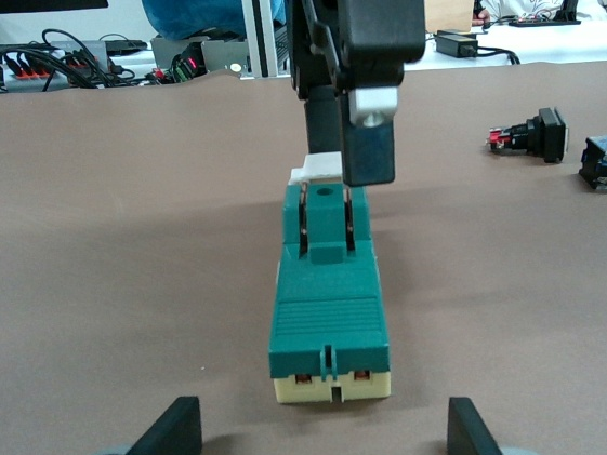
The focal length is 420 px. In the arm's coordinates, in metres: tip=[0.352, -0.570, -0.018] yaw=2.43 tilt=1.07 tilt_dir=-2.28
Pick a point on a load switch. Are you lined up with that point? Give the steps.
Load switch: at (329, 312)
Where the gripper would land, going straight down: (323, 422)
Gap right in the image ≈ 0.005 m
Gap up in the image ≈ 0.020 m
Image right, in the arm's axes = (cos(yaw), sin(yaw)) = (cos(2.43), sin(2.43)) = (-0.757, 0.653)
Image up, in the arm's axes = (-sin(yaw), cos(yaw)) = (-0.653, -0.757)
Move = gap right × image right + gap up × image up = 0.005 × (-0.757, 0.653) + 0.020 × (-0.653, -0.757) = (-0.017, -0.012) m
Goal = tip + move = (0.352, -0.570) + (-0.017, -0.012) = (0.335, -0.582) m
Length of the move = √((-0.017)² + (-0.012)²) = 0.021 m
Lined up (within 0.02 m)? 0.021 ≥ 0.02, so no
